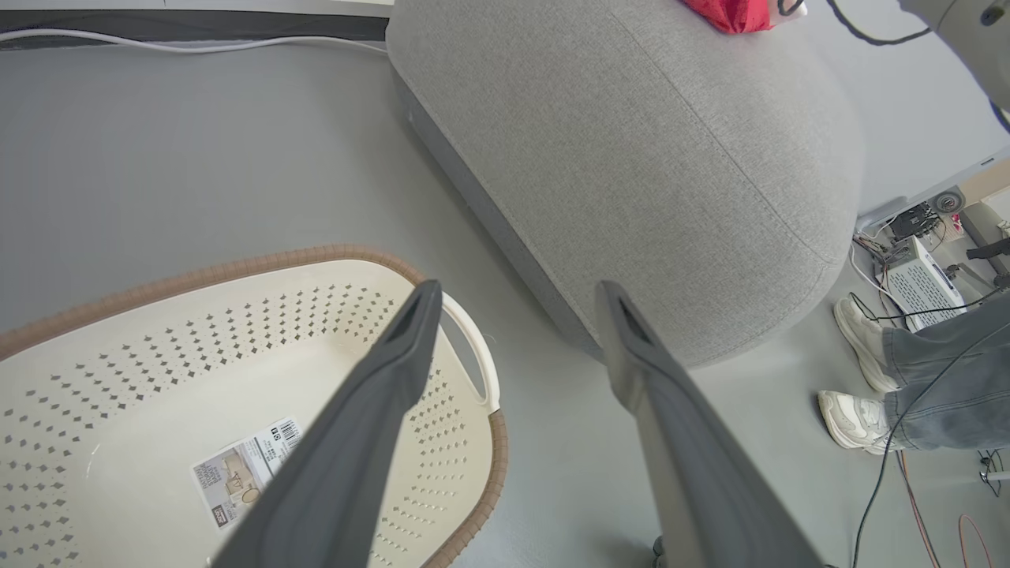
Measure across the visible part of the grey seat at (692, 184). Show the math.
Actual size ≈ 45.0 cm
Endpoints: (453, 184), (860, 184)
Size in the image = 860 − 453 = 407 px
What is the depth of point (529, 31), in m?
0.349
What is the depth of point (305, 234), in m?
0.425
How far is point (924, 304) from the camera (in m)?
1.260
